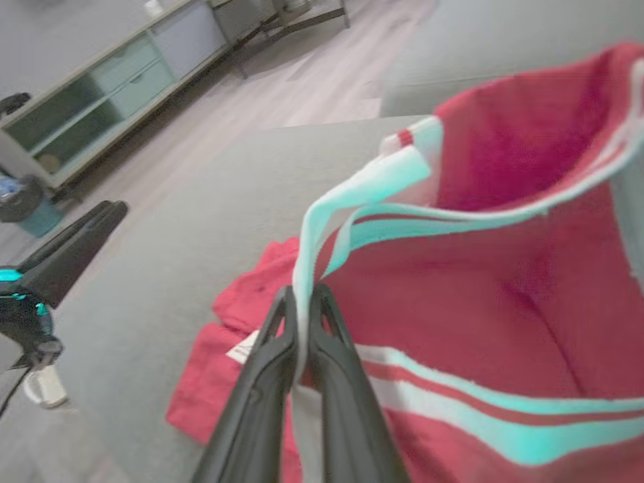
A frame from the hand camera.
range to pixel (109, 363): 326 millimetres
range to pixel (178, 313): 325 millimetres
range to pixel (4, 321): 175 millimetres
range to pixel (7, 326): 175 millimetres
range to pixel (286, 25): 2631 millimetres
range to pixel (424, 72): 577 millimetres
